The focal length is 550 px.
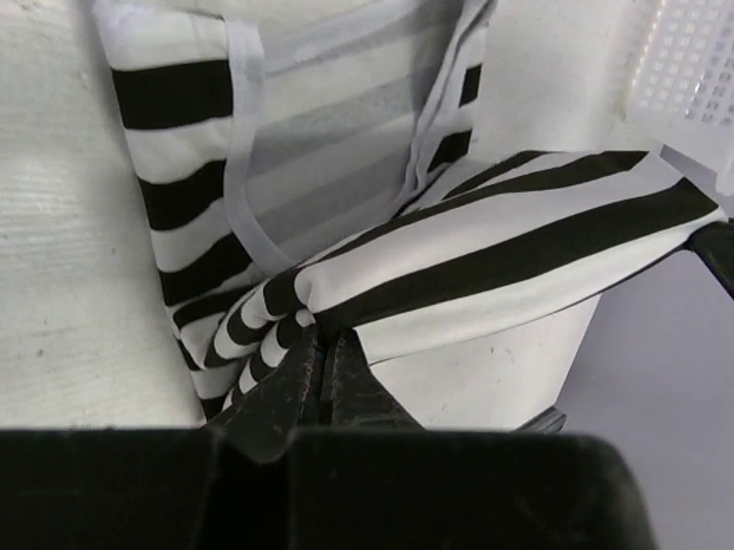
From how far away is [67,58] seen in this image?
164mm

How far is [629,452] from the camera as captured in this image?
0.777 metres

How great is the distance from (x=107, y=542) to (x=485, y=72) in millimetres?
338

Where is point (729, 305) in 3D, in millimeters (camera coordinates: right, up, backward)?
(441, -37, -668)

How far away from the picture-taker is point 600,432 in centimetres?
80.1

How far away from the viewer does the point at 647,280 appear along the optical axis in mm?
724

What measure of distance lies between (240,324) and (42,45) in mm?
106

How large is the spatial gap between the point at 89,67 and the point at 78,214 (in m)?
0.049

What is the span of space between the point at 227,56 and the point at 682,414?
752 millimetres

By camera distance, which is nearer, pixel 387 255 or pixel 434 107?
pixel 387 255

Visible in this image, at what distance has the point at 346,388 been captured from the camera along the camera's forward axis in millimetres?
97

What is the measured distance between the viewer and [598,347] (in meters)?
0.781

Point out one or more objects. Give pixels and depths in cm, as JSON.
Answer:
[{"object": "striped cloth", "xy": [499, 238], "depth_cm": 18.2}]

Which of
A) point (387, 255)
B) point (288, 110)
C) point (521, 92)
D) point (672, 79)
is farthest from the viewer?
point (672, 79)

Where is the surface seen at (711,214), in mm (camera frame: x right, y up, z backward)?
(152, 27, -243)

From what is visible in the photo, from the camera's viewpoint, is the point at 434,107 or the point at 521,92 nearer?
the point at 434,107

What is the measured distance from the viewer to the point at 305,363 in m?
0.111

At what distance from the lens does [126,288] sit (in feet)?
0.694
